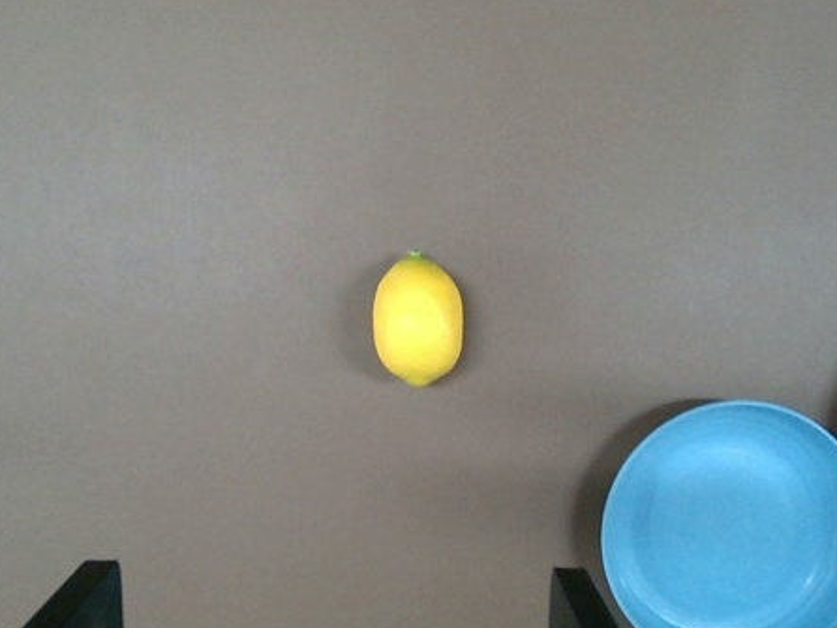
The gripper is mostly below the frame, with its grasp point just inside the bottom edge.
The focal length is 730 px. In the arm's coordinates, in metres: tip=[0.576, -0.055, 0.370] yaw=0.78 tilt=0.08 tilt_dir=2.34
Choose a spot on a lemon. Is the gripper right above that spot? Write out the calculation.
Lemon: pixel (417, 302)
Going straight down, the gripper lands at: (370, 409)
Offset right in the image ≈ 0.034 m
Offset up in the image ≈ 0.077 m
Image right, in the arm's axes = (cos(yaw), sin(yaw)) = (cos(0.78), sin(0.78)) = (0.711, 0.703)
Image up, in the arm's axes = (-sin(yaw), cos(yaw)) = (-0.703, 0.711)
Move = offset right × image right + offset up × image up = 0.034 × (0.711, 0.703) + 0.077 × (-0.703, 0.711) = (-0.030, 0.079) m
New position = tip + move = (0.576, -0.055) + (-0.030, 0.079) = (0.546, 0.024) m
Distance to move = √((-0.030)² + 0.079²) = 0.085 m
Lined up (within 0.02 m)? 0.085 ≥ 0.02, so no
